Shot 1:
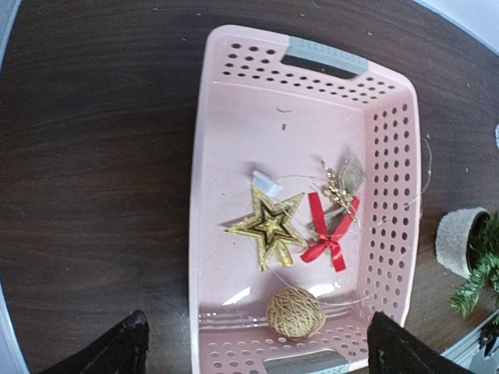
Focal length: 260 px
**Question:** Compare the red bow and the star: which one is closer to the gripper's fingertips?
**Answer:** The star

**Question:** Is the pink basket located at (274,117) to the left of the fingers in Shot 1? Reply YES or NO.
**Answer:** NO

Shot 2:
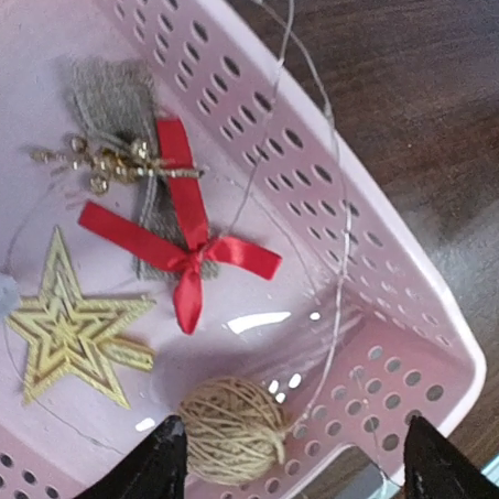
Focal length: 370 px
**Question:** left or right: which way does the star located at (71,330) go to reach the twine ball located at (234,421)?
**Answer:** Right

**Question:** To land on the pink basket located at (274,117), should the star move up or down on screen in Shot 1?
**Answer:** Up

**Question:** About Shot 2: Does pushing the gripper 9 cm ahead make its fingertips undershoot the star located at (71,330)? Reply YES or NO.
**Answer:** NO

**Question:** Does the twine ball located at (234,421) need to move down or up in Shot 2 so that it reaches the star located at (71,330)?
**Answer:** Up

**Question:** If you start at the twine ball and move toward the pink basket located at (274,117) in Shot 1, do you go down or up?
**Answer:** Up

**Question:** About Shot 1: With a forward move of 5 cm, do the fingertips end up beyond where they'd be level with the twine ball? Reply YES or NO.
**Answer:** NO

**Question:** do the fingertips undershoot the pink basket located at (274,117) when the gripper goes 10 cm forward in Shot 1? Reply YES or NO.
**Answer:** YES

